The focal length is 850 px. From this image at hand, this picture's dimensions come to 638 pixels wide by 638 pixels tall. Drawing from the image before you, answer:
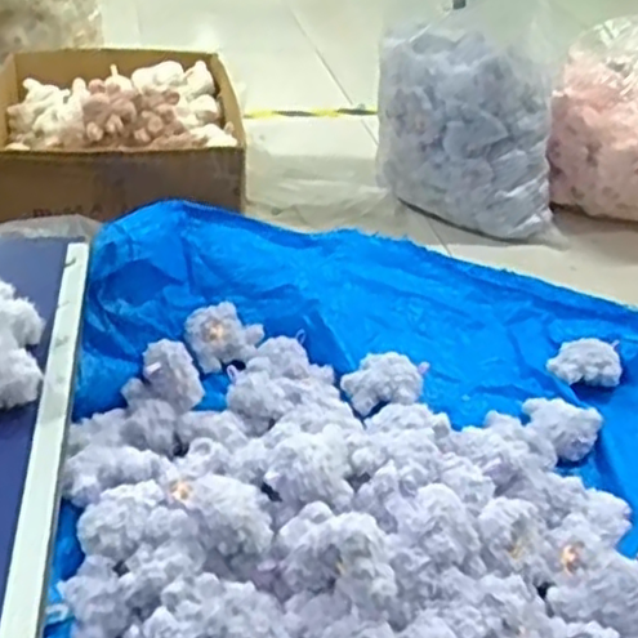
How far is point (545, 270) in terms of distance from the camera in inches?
74.75

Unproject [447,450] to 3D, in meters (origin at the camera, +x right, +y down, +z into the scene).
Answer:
(0.185, 0.188, 1.227)

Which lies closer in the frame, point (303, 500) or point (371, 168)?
point (303, 500)

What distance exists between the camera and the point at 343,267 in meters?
1.562

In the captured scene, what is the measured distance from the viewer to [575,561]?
112.4 cm

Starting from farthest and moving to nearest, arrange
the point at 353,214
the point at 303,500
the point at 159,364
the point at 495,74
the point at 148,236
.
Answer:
1. the point at 353,214
2. the point at 495,74
3. the point at 148,236
4. the point at 159,364
5. the point at 303,500

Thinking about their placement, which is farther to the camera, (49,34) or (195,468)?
(49,34)

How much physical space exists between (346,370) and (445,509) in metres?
0.415

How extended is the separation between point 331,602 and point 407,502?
153 mm

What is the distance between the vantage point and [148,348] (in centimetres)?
135.0

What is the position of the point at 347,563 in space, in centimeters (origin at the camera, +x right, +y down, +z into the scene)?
(3.4, 28.6, 101.2)

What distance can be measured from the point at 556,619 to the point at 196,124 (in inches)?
46.01

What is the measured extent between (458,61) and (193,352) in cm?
80.8

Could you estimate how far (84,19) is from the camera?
2051 mm

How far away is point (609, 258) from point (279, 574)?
47.34 inches

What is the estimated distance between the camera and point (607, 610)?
41.20 inches

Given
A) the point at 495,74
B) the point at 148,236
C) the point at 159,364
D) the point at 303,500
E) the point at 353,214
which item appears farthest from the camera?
the point at 353,214

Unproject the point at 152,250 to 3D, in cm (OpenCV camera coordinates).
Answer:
(-28.2, -11.6, 143.9)

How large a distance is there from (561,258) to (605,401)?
495 millimetres

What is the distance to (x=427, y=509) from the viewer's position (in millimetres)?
1068

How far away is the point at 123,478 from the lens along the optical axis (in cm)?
114.6

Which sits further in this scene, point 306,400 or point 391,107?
point 391,107

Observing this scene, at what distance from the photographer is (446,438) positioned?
1.246m
